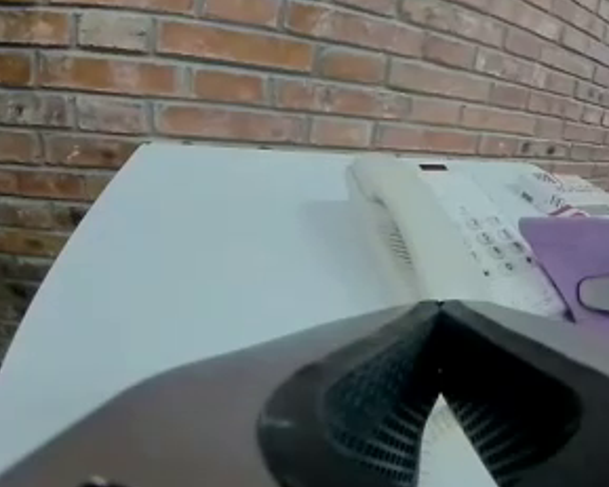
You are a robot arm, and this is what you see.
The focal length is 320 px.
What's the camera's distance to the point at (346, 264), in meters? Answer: It's 0.307 meters away.
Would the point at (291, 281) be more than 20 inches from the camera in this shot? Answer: no
